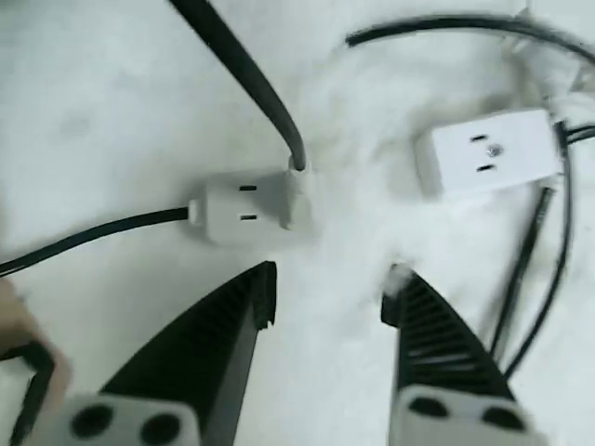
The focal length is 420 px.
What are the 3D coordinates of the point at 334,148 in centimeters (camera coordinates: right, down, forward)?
(1.9, -3.0, 18.7)

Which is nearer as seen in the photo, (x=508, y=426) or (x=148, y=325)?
(x=508, y=426)

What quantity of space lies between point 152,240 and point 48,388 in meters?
0.073

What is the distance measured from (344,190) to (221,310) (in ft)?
0.299

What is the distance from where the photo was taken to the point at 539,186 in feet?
0.591

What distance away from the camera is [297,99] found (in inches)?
7.51

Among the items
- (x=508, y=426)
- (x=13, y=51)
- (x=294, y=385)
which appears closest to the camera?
(x=508, y=426)

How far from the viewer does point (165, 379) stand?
0.086 m

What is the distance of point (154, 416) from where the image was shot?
7.4 centimetres

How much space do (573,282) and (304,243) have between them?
11.2 centimetres

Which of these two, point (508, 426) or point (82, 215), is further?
point (82, 215)

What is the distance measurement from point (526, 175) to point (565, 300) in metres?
0.057

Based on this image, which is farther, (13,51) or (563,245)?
(13,51)

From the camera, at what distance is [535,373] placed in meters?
0.171

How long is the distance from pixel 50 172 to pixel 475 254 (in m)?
0.188

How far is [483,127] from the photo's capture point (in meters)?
0.164

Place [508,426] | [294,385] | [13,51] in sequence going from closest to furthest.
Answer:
[508,426] < [294,385] < [13,51]

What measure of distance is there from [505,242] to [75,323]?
18.4cm

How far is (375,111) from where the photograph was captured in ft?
0.620

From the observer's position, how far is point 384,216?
18.1 cm

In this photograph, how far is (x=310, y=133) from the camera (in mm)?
188

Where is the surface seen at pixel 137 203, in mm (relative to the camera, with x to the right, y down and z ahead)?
(-68, -6, 185)

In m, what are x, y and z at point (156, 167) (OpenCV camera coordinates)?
(-0.060, -0.022, 0.187)
